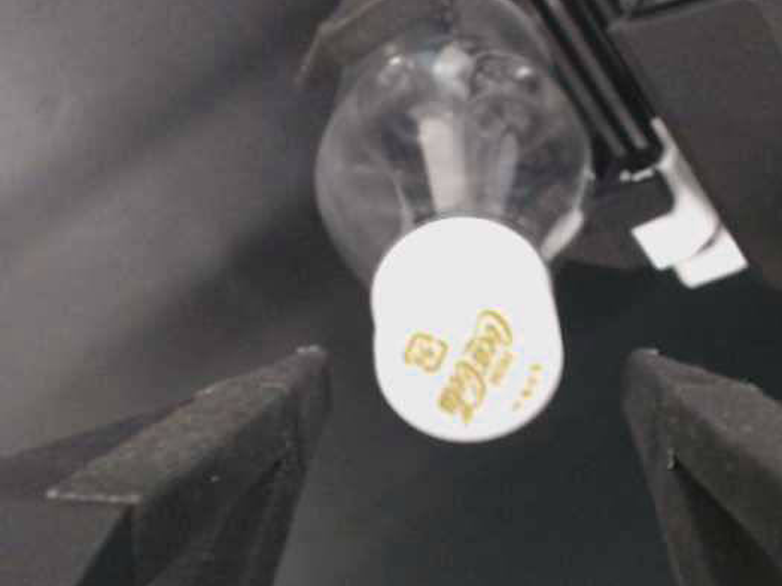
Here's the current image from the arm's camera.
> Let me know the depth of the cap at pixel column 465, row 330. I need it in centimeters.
around 16.1 centimeters
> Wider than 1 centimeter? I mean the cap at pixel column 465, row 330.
yes
